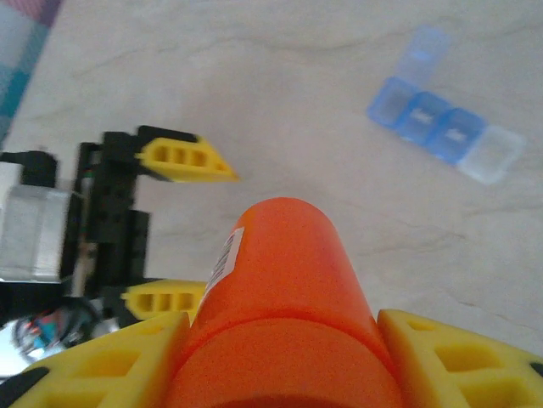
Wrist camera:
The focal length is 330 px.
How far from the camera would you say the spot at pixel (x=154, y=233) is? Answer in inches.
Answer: 15.9
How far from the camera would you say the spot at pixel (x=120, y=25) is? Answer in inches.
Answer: 17.7
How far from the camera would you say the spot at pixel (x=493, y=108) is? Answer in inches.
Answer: 10.6
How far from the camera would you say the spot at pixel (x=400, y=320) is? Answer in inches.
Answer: 3.2
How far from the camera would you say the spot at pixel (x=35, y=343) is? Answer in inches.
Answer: 18.6
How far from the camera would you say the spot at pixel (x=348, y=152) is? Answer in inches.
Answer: 12.4
